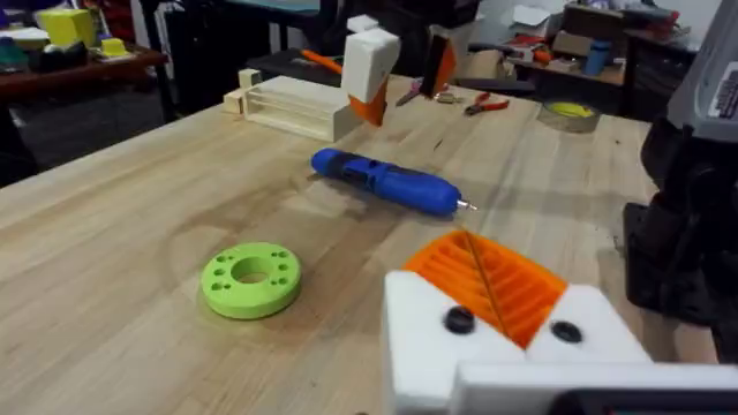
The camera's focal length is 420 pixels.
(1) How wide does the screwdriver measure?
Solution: 43 mm.
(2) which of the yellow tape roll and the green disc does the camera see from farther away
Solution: The yellow tape roll.
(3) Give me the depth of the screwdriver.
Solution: 498 mm.
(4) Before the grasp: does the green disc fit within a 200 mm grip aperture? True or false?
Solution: True.
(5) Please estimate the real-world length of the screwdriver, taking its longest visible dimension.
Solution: 223 mm.
